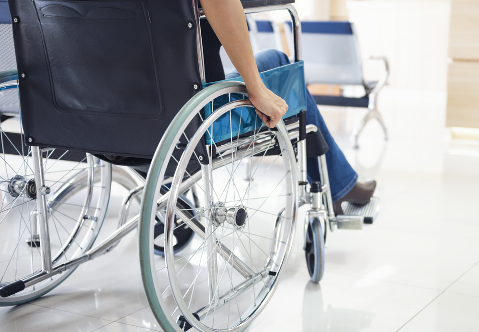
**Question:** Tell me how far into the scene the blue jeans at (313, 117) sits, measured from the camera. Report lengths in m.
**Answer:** Roughly 2.894 metres

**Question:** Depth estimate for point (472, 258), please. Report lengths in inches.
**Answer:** Roughly 120.7 inches

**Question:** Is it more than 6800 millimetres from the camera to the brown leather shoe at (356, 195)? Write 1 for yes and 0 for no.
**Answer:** 0

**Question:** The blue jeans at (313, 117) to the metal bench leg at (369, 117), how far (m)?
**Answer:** Roughly 2.098 metres

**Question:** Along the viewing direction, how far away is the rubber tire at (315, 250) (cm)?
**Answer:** Roughly 279.5 centimetres

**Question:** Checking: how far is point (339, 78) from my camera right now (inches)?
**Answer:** Roughly 191.5 inches

